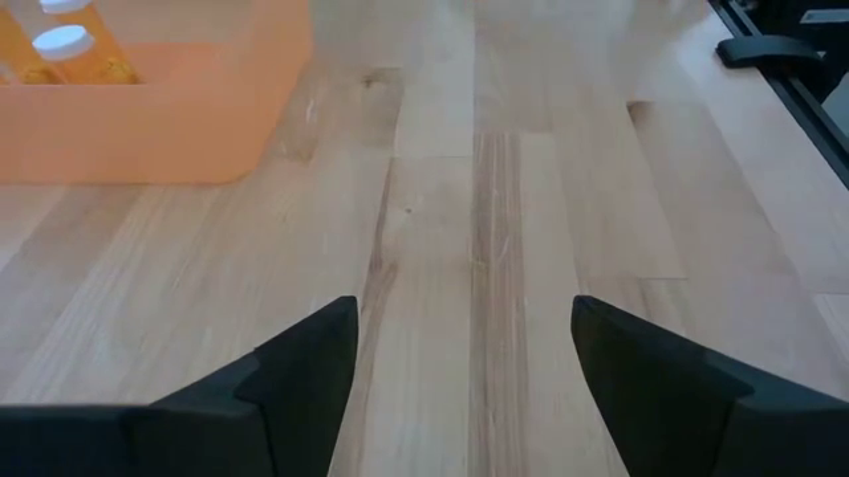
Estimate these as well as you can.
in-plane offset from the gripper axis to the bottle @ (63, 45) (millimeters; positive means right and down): -206, -77
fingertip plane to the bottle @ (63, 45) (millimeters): 153
